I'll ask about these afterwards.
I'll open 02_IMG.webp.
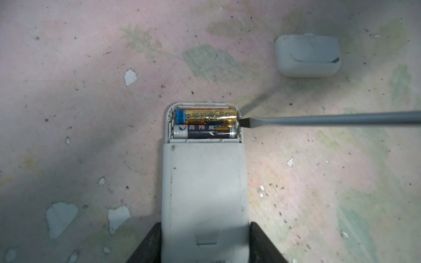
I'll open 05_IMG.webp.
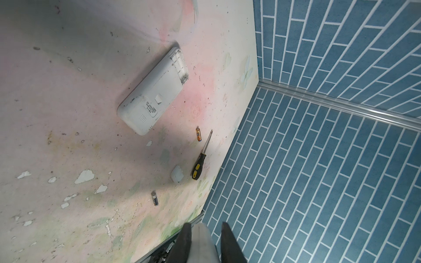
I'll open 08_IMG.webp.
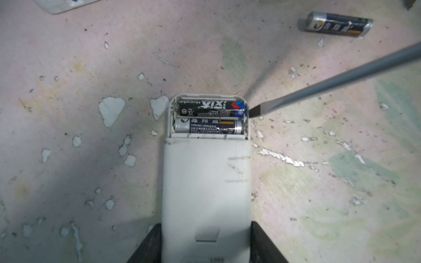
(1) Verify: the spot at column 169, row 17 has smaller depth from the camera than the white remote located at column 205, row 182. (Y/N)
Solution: N.
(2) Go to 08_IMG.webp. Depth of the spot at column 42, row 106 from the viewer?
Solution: 10.8 cm or so.
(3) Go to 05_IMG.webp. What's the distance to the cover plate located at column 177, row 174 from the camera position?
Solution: Looks like 37.8 cm.
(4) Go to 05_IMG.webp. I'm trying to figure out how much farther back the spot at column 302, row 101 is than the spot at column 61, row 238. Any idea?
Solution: By about 52.4 cm.
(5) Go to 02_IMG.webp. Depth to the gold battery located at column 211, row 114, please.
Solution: Approximately 10.2 cm.
